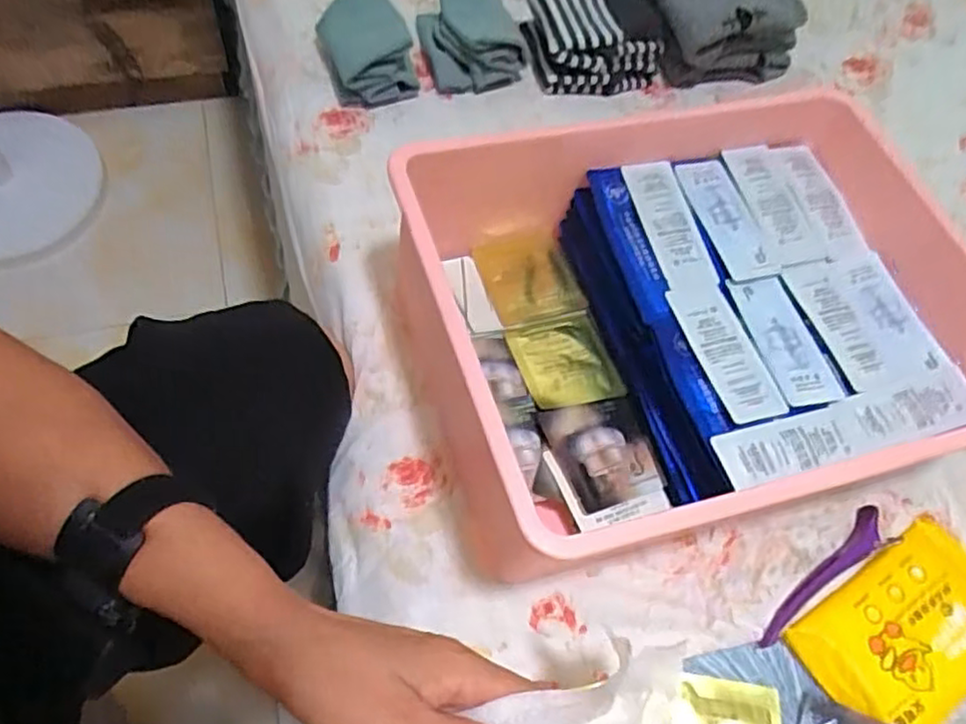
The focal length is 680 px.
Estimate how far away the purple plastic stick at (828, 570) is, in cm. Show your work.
Opposite edges: (878, 508), (763, 648)
Physical span: about 10.4 cm
Span in the image = sqrt((878 - 763)^2 + (648 - 508)^2) = 181 px
Depth = focal length * physical span / span in the image = 680 * 10.4 / 181 = 39.1 cm
